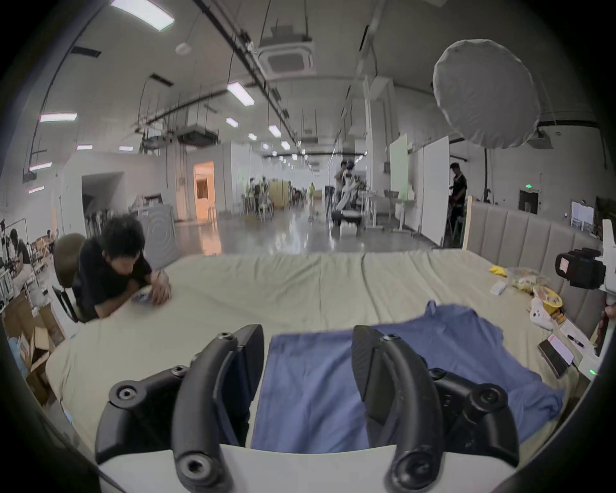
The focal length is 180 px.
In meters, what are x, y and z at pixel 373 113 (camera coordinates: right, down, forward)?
(2.149, -4.413, 4.747)

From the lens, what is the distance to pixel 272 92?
16.238 feet

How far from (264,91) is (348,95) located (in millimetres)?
3204

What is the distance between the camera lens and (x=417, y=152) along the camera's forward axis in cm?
303.2

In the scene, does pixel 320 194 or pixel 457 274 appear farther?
pixel 320 194

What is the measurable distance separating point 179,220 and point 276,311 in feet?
24.970

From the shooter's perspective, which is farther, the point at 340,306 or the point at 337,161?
the point at 337,161

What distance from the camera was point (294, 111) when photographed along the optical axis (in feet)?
19.714

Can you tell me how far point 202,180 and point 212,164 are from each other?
0.780m

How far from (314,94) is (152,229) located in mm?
6667

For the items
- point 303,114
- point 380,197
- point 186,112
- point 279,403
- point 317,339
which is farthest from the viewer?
point 303,114

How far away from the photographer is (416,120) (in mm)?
5055

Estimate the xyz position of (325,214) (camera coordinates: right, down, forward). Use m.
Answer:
(0.533, -1.029, 5.662)

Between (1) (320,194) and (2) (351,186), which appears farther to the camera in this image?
(1) (320,194)

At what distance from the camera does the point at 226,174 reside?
6220mm

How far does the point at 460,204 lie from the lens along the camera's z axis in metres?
2.910

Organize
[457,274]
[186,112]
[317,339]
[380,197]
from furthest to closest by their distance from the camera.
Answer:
[186,112] → [380,197] → [457,274] → [317,339]

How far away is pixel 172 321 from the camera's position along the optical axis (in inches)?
17.74

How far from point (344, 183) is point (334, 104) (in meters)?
4.336

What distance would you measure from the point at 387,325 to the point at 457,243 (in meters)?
3.596

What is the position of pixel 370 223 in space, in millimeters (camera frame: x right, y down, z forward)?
(1496, -575, 4239)

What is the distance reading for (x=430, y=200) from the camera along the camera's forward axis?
8.955 feet

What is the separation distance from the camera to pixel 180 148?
551.1cm
